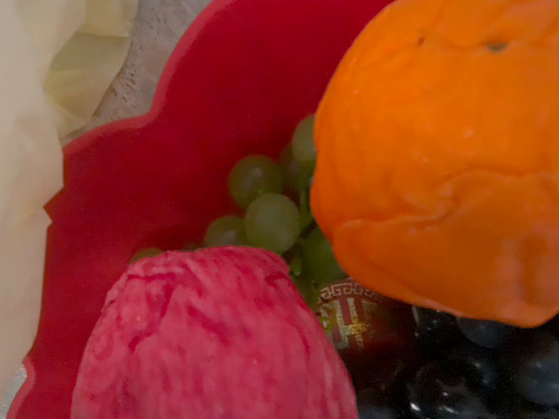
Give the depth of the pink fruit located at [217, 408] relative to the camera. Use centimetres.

8.7 cm

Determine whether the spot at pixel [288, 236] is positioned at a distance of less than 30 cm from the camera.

yep

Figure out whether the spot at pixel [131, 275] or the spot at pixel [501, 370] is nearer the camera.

the spot at pixel [131, 275]

